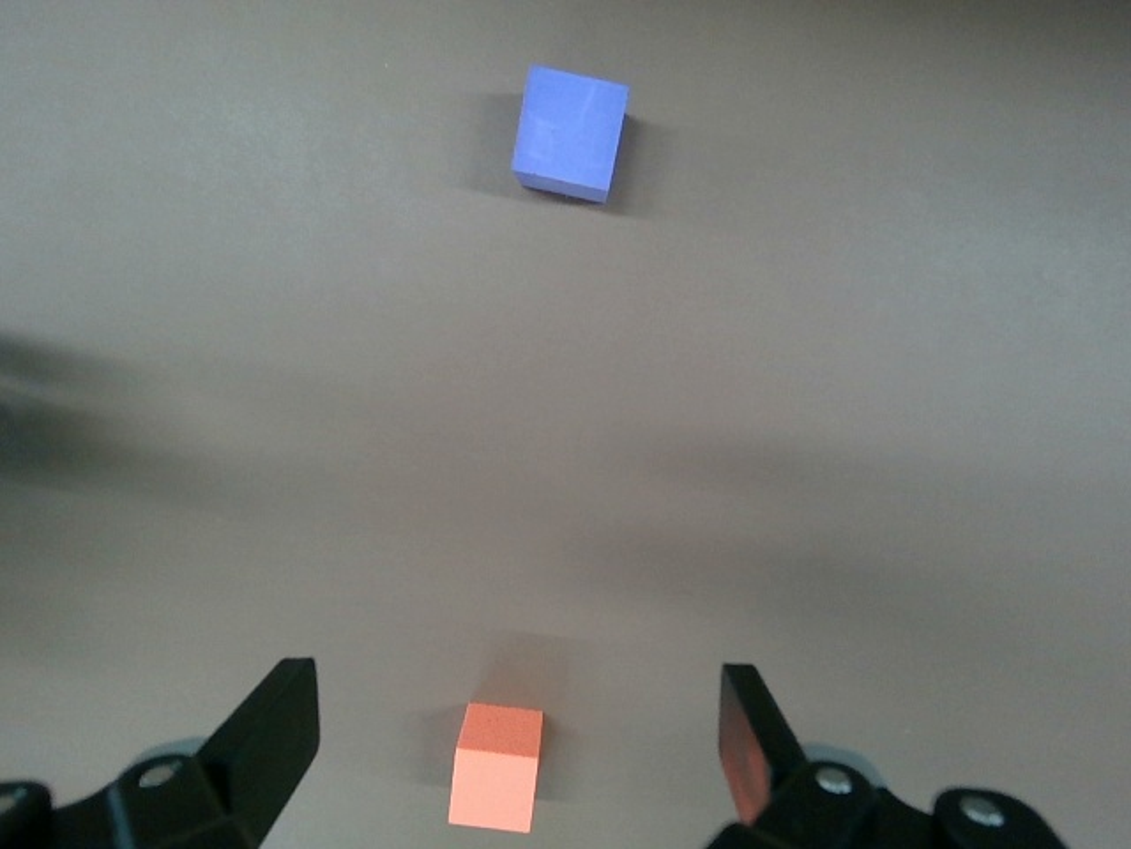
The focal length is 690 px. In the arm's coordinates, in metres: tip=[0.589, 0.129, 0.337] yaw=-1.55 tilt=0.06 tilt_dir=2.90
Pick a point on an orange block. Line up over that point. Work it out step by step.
Orange block: at (500, 738)
Where the gripper would land: (557, 429)
Error right in the image ≈ -0.046 m
Error up in the image ≈ -0.228 m
Image right, in the arm's axes = (cos(yaw), sin(yaw)) = (cos(-1.55), sin(-1.55)) = (0.021, -1.000)
Image up, in the arm's axes = (-sin(yaw), cos(yaw)) = (1.000, 0.021)
Move = error right · image right + error up · image up = -0.046 · (0.021, -1.000) + (-0.228) · (1.000, 0.021) = (-0.229, 0.041) m
New position = tip + move = (0.589, 0.129) + (-0.229, 0.041) = (0.360, 0.170) m
Length of the move = √((-0.229)² + 0.041²) = 0.233 m
Lined up to begin with (within 0.02 m)? 0.233 ≥ 0.02, so no
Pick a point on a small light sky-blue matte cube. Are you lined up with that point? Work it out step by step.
Small light sky-blue matte cube: at (571, 119)
Where the gripper would land: (557, 429)
Error right in the image ≈ 0.013 m
Error up in the image ≈ 0.197 m
Image right, in the arm's axes = (cos(yaw), sin(yaw)) = (cos(-1.55), sin(-1.55)) = (0.021, -1.000)
Image up, in the arm's axes = (-sin(yaw), cos(yaw)) = (1.000, 0.021)
Move = error right · image right + error up · image up = 0.013 · (0.021, -1.000) + 0.197 · (1.000, 0.021) = (0.197, -0.009) m
New position = tip + move = (0.589, 0.129) + (0.197, -0.009) = (0.786, 0.120) m
Length of the move = √(0.197² + (-0.009)²) = 0.197 m
Lined up (within 0.02 m)? 0.197 ≥ 0.02, so no
